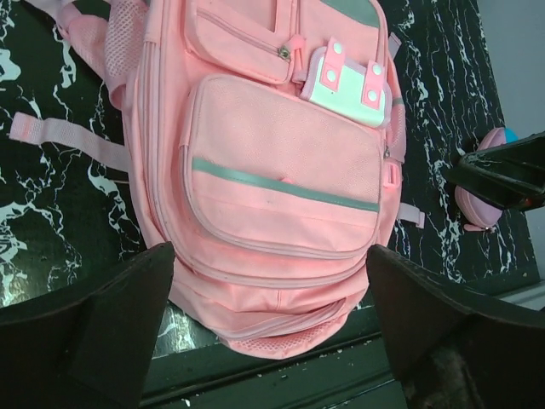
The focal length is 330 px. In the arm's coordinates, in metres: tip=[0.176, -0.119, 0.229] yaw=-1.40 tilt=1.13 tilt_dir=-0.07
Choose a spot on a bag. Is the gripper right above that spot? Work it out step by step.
Bag: pixel (271, 187)
Going straight down, the gripper lands at: (196, 261)
Gap right in the picture ~ 0.058 m
Gap up in the picture ~ 0.064 m
Picture right, in the arm's axes = (cos(yaw), sin(yaw)) = (cos(-1.40), sin(-1.40)) = (0.170, -0.985)
Picture up, in the arm's axes = (-sin(yaw), cos(yaw)) = (0.985, 0.170)
Move = gap right * picture right + gap up * picture up = 0.058 * (0.170, -0.985) + 0.064 * (0.985, 0.170) = (0.073, -0.046) m
New position = tip + move = (0.176, -0.119) + (0.073, -0.046) = (0.249, -0.165) m
Length of the move = sqrt(0.073**2 + (-0.046)**2) = 0.086 m
Lined up (within 0.02 m)? 0.086 >= 0.02, so no
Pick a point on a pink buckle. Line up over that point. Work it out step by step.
Pink buckle: pixel (334, 59)
Going straight down, the gripper lands at: (196, 261)
Gap right in the picture ~ 0.132 m
Gap up in the picture ~ 0.216 m
Picture right, in the arm's axes = (cos(yaw), sin(yaw)) = (cos(-1.40), sin(-1.40)) = (0.170, -0.985)
Picture up, in the arm's axes = (-sin(yaw), cos(yaw)) = (0.985, 0.170)
Move = gap right * picture right + gap up * picture up = 0.132 * (0.170, -0.985) + 0.216 * (0.985, 0.170) = (0.235, -0.093) m
New position = tip + move = (0.176, -0.119) + (0.235, -0.093) = (0.411, -0.212) m
Length of the move = sqrt(0.235**2 + (-0.093)**2) = 0.253 m
Lined up already (within 0.02 m)? 0.253 >= 0.02, so no
